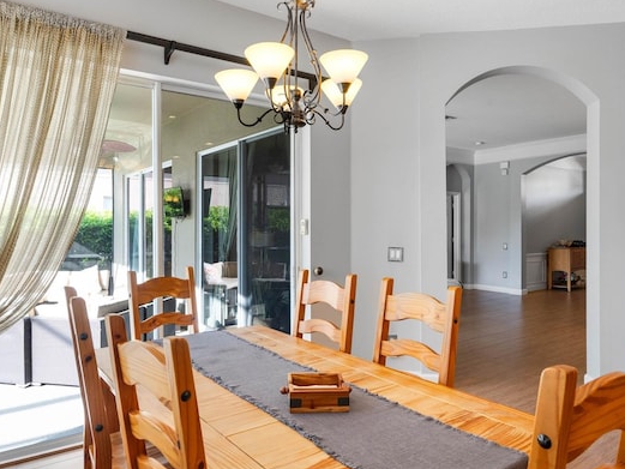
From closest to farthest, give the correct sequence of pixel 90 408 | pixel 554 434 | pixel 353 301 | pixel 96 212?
pixel 554 434, pixel 90 408, pixel 353 301, pixel 96 212

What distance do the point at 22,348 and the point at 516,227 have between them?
8101mm

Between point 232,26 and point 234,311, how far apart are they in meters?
2.11

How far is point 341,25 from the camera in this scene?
3447mm

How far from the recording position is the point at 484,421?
50.8 inches

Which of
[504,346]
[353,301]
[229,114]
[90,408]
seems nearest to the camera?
[90,408]

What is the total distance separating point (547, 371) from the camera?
693 mm

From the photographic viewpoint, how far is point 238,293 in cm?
355

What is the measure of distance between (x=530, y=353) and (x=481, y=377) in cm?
108

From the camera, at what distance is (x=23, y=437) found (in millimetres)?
2496

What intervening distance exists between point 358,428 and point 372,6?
9.37ft

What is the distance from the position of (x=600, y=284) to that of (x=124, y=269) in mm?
3490

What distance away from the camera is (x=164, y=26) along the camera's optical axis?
2.80 metres

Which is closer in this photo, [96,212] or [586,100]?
[96,212]

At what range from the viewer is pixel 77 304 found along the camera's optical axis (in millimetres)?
1378

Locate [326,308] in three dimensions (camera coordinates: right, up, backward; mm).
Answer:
(112, -596, -3626)

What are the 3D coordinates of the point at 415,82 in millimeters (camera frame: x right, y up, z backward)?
(836, 1241, -3683)

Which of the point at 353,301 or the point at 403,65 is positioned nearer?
the point at 353,301

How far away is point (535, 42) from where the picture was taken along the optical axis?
3587 millimetres

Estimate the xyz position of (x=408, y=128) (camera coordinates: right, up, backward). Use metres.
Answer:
(0.78, 0.86, -3.69)

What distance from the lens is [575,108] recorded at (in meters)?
5.89

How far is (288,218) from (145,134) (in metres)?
1.28

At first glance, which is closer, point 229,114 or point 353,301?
point 353,301
